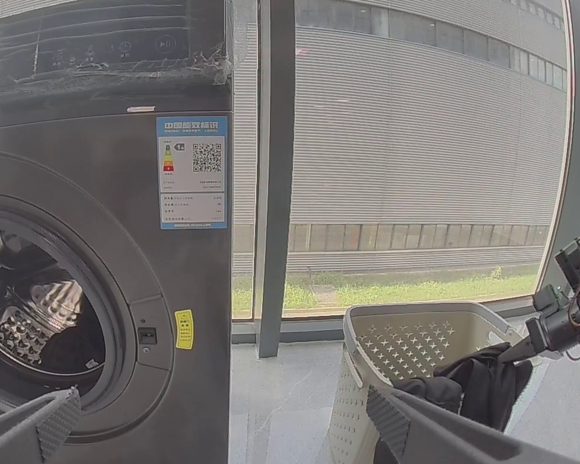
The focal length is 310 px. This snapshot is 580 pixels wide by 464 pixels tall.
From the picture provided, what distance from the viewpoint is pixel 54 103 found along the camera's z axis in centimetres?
22.3

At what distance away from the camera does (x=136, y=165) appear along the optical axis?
0.265m

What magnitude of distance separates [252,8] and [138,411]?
1043 mm

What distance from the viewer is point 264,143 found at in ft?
2.701

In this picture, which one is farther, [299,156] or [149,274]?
[299,156]

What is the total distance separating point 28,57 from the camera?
0.661 feet

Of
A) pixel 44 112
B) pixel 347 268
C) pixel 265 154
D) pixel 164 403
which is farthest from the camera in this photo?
pixel 347 268

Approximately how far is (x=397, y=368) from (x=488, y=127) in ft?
3.121

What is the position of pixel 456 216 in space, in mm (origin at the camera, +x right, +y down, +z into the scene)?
(654, -63, 1177)

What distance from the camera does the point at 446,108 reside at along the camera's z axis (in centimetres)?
102.5

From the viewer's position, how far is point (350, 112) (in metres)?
0.946

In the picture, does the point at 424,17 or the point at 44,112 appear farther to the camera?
the point at 424,17

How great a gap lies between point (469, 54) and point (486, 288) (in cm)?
98.5

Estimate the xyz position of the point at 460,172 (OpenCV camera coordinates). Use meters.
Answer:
(0.647, -0.219, 1.121)

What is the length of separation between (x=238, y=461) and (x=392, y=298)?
84.5 cm

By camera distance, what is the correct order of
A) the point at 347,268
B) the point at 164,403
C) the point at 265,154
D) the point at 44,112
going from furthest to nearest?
the point at 347,268, the point at 265,154, the point at 164,403, the point at 44,112

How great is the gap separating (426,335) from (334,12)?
0.921 meters

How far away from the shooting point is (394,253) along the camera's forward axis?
3.795ft

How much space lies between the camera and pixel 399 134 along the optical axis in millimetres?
1009

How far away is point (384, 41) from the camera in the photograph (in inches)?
35.27

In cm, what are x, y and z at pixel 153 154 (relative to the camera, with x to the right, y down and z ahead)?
(-12.5, -7.4, 26.6)

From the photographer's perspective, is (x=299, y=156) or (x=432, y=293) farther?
(x=432, y=293)

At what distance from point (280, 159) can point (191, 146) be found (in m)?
0.556
